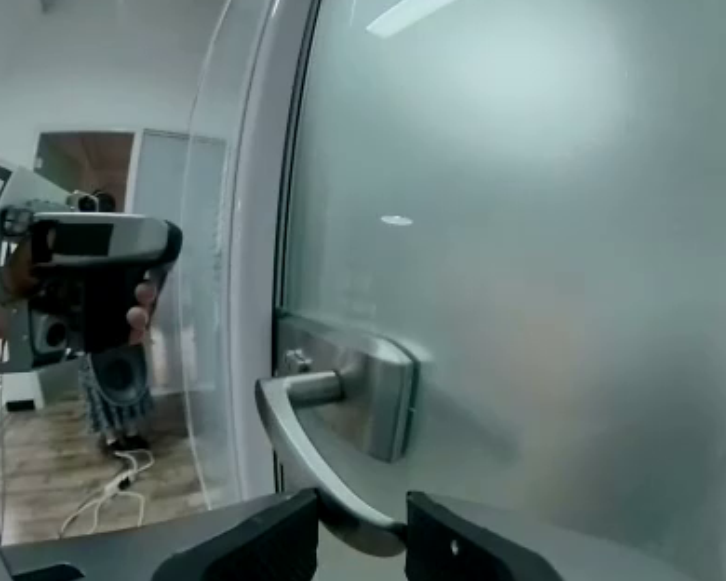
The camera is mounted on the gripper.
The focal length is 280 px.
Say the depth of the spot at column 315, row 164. about 236 mm
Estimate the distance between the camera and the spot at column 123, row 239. about 135 mm
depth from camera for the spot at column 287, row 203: about 258 mm
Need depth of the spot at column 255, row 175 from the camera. about 249 mm
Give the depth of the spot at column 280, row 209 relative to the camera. about 254 mm
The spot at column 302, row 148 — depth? about 251 mm
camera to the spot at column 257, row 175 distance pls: about 250 mm
